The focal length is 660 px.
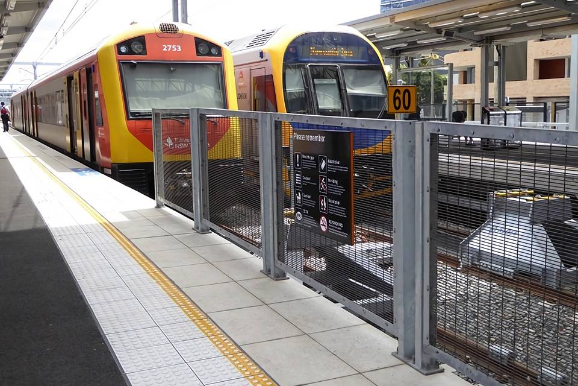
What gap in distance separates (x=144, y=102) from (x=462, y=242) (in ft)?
27.8

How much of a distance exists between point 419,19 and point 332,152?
11.6 meters

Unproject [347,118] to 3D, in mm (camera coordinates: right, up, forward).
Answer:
(372, 476, 4254)

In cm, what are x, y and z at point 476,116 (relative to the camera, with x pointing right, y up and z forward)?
(714, 290, 2530)

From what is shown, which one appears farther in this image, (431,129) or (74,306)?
(74,306)

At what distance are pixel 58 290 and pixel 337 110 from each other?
23.6 ft

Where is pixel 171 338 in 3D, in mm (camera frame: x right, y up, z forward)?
(-736, -910, 4176)

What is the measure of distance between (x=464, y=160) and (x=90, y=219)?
614 cm

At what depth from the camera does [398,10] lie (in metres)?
14.8

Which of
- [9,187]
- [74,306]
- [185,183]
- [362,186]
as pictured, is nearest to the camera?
[362,186]

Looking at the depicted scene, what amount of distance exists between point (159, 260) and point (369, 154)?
2.92 meters

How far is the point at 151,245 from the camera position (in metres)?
6.84

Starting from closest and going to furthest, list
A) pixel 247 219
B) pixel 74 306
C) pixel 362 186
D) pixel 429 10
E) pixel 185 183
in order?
pixel 362 186 → pixel 74 306 → pixel 247 219 → pixel 185 183 → pixel 429 10

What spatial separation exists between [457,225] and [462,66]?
47.3m

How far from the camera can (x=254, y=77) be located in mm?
11938

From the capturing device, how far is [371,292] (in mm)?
4141

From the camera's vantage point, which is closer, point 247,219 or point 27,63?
point 247,219

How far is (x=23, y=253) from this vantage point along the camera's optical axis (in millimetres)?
6520

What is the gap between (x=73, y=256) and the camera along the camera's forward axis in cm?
637

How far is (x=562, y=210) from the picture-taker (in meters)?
2.68

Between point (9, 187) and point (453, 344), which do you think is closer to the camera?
point (453, 344)

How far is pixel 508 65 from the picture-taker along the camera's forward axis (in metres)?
45.4

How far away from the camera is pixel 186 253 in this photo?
6.48m
